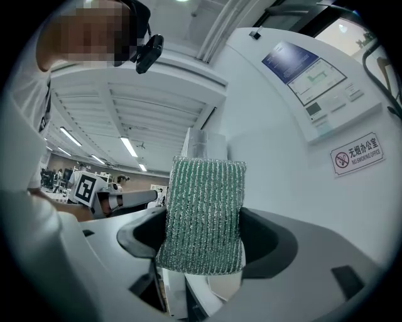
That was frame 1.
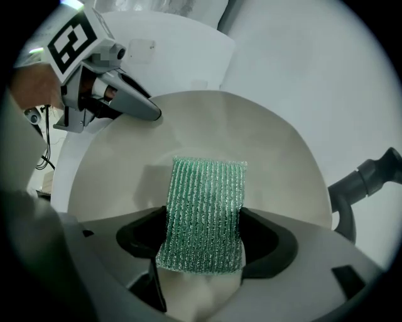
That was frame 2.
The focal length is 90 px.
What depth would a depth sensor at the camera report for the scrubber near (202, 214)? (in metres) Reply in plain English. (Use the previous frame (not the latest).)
I'd say 0.076 m.
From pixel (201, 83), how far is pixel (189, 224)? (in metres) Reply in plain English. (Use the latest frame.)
~0.331 m
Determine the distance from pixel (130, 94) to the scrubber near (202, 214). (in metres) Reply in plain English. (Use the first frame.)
Somewhere around 2.134 m.
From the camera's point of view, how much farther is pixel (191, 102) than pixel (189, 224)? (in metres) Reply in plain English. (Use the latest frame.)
0.067 m farther.
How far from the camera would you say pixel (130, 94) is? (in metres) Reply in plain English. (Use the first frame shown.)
Depth: 1.261 m.
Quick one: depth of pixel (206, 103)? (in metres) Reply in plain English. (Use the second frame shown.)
Approximately 0.139 m.
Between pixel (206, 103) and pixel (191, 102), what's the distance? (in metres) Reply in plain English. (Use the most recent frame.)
It comes to 0.023 m.
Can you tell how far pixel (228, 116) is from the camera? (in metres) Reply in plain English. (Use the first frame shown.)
About 1.053 m.
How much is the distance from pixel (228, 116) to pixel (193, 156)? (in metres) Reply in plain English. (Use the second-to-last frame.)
roughly 0.708 m
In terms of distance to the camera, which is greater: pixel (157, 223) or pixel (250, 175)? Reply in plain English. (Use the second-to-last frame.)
The farther one is pixel (250, 175).
